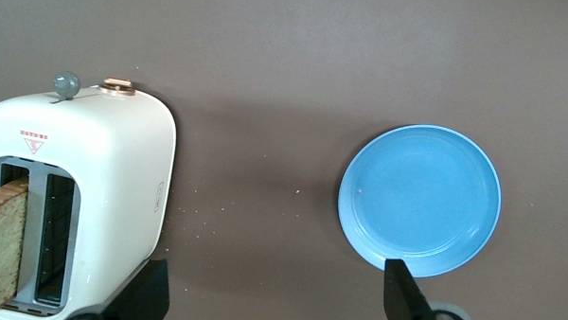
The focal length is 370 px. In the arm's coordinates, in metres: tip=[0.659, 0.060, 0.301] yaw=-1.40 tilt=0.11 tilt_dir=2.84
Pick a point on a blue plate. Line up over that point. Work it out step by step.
Blue plate: pixel (420, 194)
Going straight down, the gripper lands at: (304, 130)
Error right in the picture ≈ 0.147 m
Error up in the picture ≈ -0.084 m
Picture right, in the arm's axes = (cos(yaw), sin(yaw)) = (cos(-1.40), sin(-1.40)) = (0.170, -0.985)
Picture up, in the arm's axes = (-sin(yaw), cos(yaw)) = (0.985, 0.170)
Move = error right × picture right + error up × picture up = 0.147 × (0.170, -0.985) + (-0.084) × (0.985, 0.170) = (-0.058, -0.159) m
New position = tip + move = (0.659, 0.060) + (-0.058, -0.159) = (0.601, -0.099) m
Length of the move = √((-0.058)² + (-0.159)²) = 0.169 m
Lined up to begin with (within 0.02 m)? 0.169 ≥ 0.02, so no
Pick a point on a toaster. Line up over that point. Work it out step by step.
Toaster: pixel (94, 151)
Going straight down, the gripper lands at: (304, 130)
Error right in the picture ≈ -0.175 m
Error up in the picture ≈ 0.017 m, after correcting for the viewing angle (in raw pixels, the point is below the landing spot)
Picture right, in the arm's axes = (cos(yaw), sin(yaw)) = (cos(-1.40), sin(-1.40)) = (0.170, -0.985)
Picture up, in the arm's axes = (-sin(yaw), cos(yaw)) = (0.985, 0.170)
Move = error right × picture right + error up × picture up = -0.175 × (0.170, -0.985) + 0.017 × (0.985, 0.170) = (-0.013, 0.175) m
New position = tip + move = (0.659, 0.060) + (-0.013, 0.175) = (0.646, 0.235) m
Length of the move = √((-0.013)² + 0.175²) = 0.175 m
Lined up to begin with (within 0.02 m)? 0.175 ≥ 0.02, so no
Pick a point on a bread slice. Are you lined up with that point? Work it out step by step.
Bread slice: pixel (11, 195)
Going straight down, the gripper lands at: (304, 130)
Error right in the picture ≈ -0.247 m
Error up in the picture ≈ -0.019 m
Picture right, in the arm's axes = (cos(yaw), sin(yaw)) = (cos(-1.40), sin(-1.40)) = (0.170, -0.985)
Picture up, in the arm's axes = (-sin(yaw), cos(yaw)) = (0.985, 0.170)
Move = error right × picture right + error up × picture up = -0.247 × (0.170, -0.985) + (-0.019) × (0.985, 0.170) = (-0.061, 0.240) m
New position = tip + move = (0.659, 0.060) + (-0.061, 0.240) = (0.598, 0.300) m
Length of the move = √((-0.061)² + 0.240²) = 0.248 m
Lined up (within 0.02 m)? 0.248 ≥ 0.02, so no
